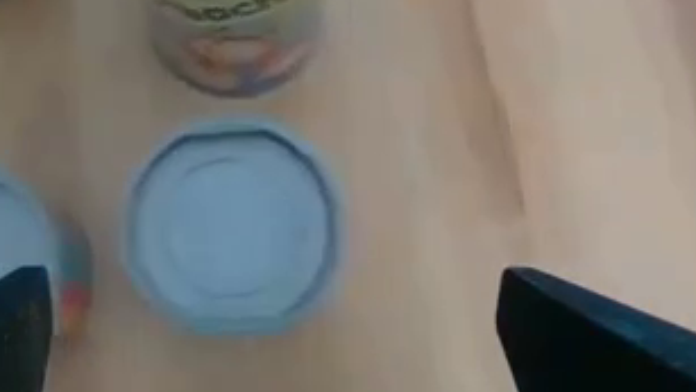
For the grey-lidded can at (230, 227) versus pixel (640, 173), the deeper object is pixel (640, 173).
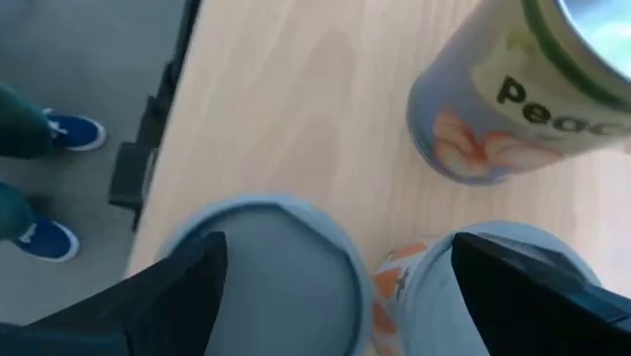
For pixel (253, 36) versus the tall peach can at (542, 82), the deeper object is pixel (253, 36).
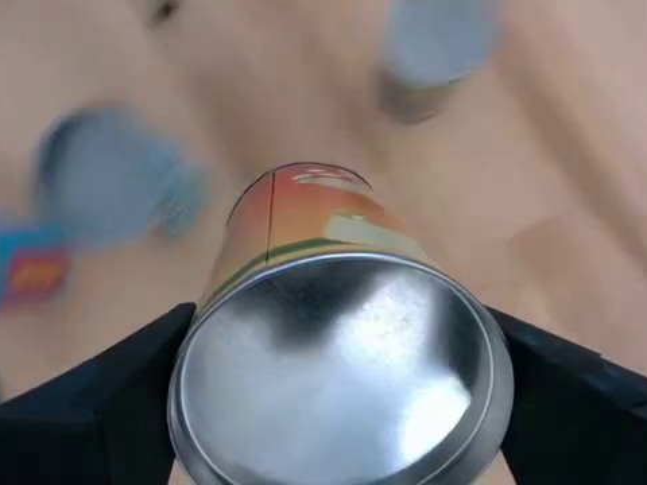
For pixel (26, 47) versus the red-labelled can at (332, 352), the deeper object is pixel (26, 47).
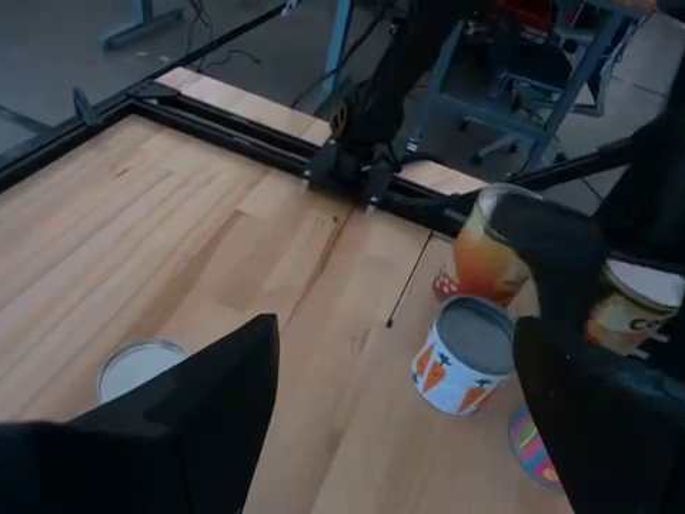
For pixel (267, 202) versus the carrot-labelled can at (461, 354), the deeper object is pixel (267, 202).
